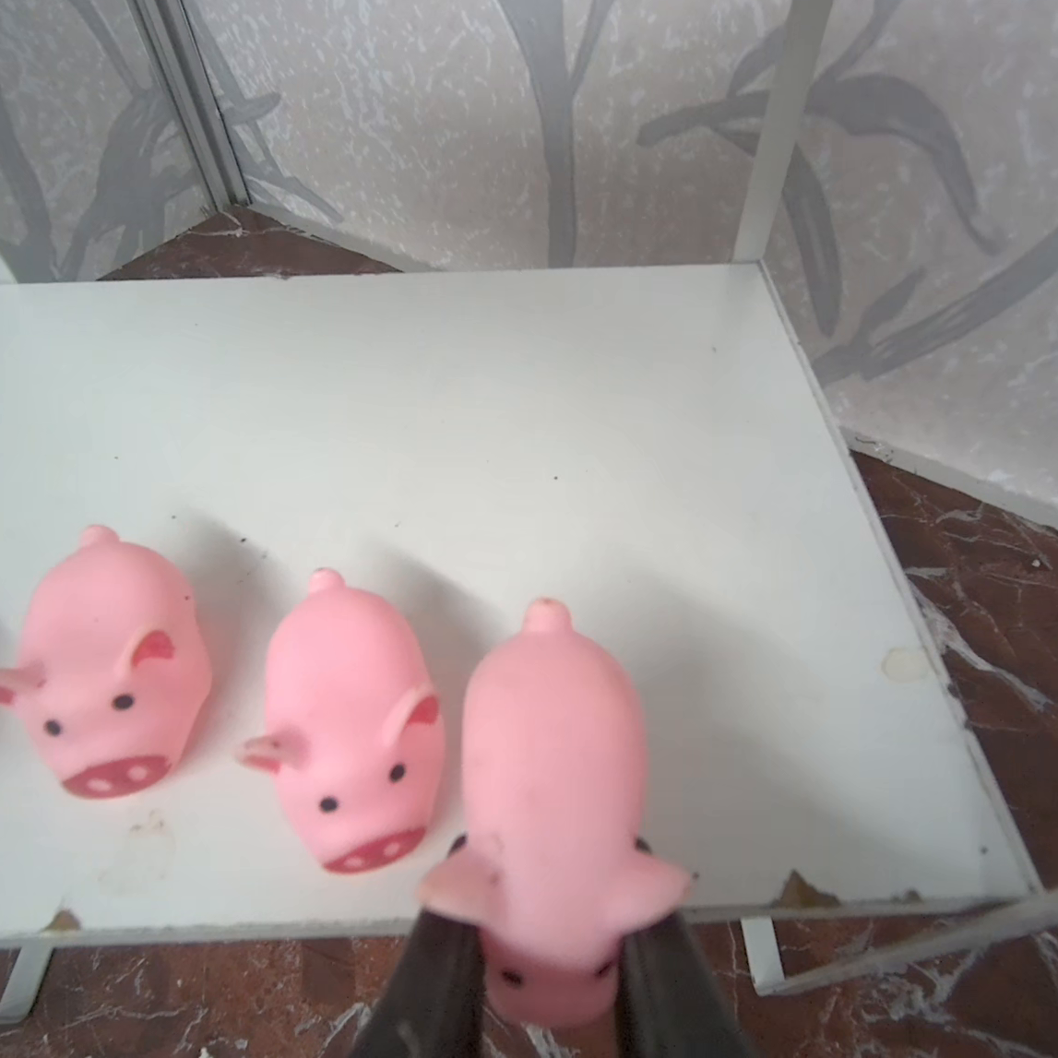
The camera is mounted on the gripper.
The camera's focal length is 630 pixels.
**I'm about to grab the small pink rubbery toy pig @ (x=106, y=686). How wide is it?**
Approx. 39 mm.

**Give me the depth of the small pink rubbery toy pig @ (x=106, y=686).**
Approx. 111 mm.

